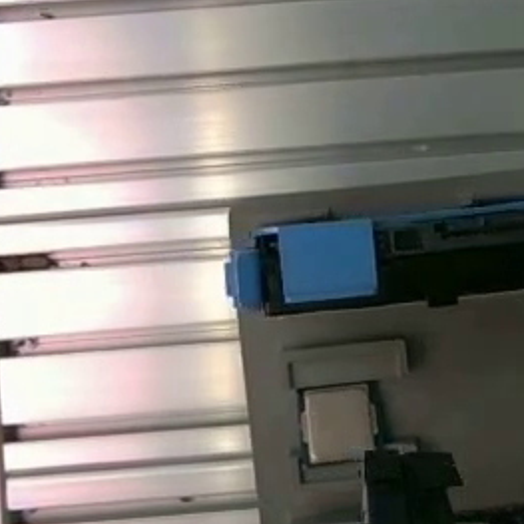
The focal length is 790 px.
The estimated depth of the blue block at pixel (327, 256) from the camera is twenty-two centimetres.
